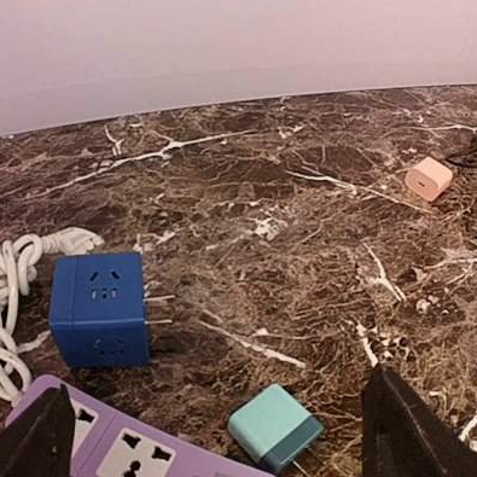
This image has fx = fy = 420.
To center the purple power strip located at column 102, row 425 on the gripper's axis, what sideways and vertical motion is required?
left: 5.3 cm / down: 12.0 cm
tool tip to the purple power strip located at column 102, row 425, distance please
14.9 cm
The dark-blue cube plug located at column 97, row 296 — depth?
24.5 cm
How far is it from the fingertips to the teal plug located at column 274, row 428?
15.2 cm
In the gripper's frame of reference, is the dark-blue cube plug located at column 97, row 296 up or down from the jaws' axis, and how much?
down: 7.3 cm
